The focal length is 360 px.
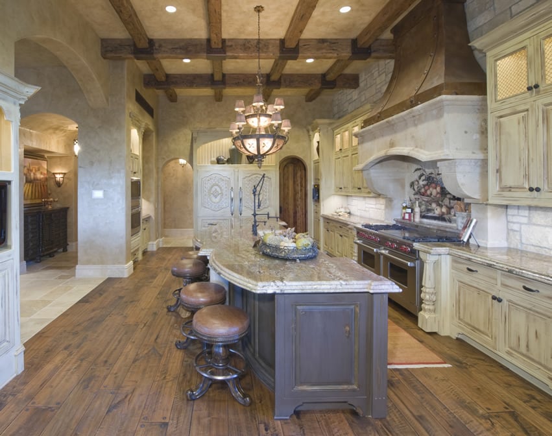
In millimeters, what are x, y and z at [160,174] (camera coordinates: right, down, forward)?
(-2855, -1067, 8781)

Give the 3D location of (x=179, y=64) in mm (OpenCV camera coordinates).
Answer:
(-1776, -2819, 6527)

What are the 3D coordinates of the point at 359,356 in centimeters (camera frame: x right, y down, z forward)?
(50, 84, 215)

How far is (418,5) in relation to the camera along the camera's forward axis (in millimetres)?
4195

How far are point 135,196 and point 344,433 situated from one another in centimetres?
585

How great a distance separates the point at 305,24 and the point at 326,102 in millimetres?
4297

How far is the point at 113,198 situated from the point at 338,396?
197 inches

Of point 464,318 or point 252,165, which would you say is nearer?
point 464,318

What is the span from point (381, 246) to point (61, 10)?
4.69m

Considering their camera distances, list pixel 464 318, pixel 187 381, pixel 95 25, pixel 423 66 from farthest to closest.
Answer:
pixel 95 25 > pixel 423 66 > pixel 464 318 > pixel 187 381

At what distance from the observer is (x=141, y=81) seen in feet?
22.8

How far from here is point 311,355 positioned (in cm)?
213

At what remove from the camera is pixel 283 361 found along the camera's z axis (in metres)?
2.11

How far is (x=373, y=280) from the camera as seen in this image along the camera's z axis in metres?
2.10

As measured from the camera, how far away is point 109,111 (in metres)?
5.82

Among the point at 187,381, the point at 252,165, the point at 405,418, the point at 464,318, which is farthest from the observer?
the point at 252,165

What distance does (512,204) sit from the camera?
116 inches

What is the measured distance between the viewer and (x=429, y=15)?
3.95 meters

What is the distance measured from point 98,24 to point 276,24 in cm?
243

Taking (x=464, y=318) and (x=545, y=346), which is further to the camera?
(x=464, y=318)

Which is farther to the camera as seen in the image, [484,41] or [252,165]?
[252,165]

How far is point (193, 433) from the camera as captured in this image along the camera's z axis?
6.75 feet

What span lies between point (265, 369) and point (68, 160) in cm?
791
